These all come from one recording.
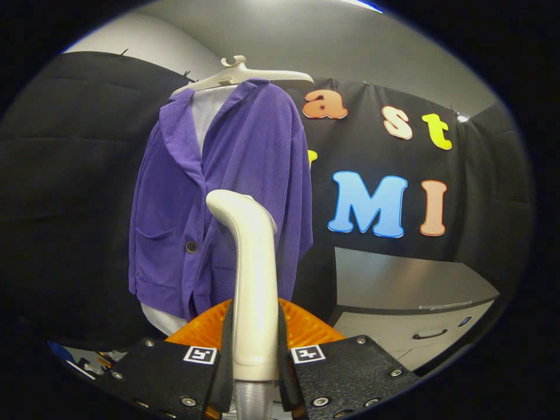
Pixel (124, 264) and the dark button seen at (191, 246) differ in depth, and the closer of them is the dark button seen at (191, 246).
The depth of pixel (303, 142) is 32.1 cm.
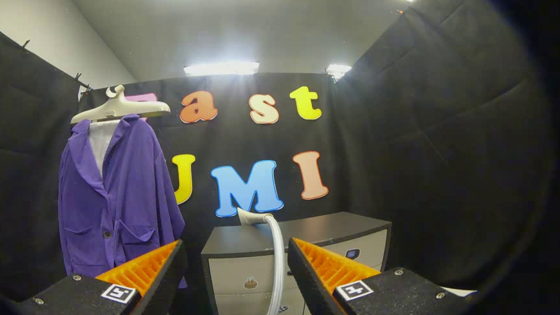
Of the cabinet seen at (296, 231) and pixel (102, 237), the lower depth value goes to pixel (102, 237).
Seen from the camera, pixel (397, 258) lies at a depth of 71.6 cm.
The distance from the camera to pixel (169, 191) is 52.3 cm.
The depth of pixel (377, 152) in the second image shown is 93.8 cm.
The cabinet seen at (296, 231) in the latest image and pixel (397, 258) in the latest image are 56.0 cm apart.
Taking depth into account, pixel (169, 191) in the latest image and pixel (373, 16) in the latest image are 308.0 cm apart.
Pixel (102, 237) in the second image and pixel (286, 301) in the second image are 53.4 cm apart.
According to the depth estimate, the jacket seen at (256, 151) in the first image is 30.2 cm from the camera.
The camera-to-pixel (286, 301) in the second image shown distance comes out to 44.8 cm.
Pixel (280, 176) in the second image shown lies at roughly 111.2 cm from the camera.
